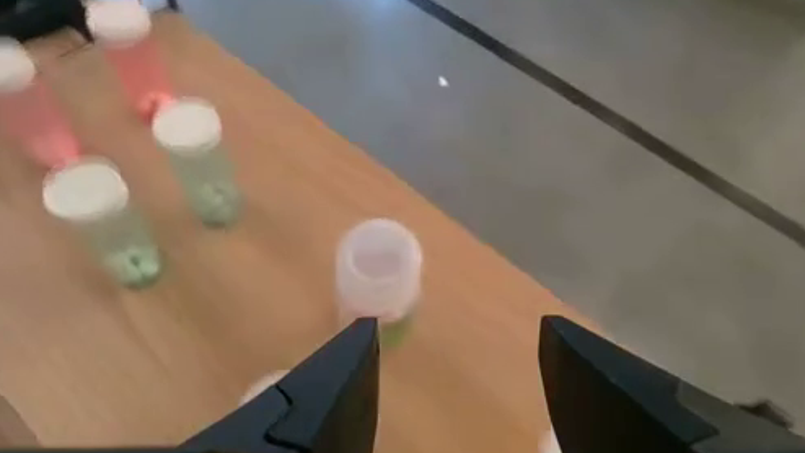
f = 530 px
Q: How far and in which direction is the pink bottle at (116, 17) from the gripper's fingertips? Give it as x, y, z in mm using camera axes x right, y down, z forward.
A: (-150, -124, 132)
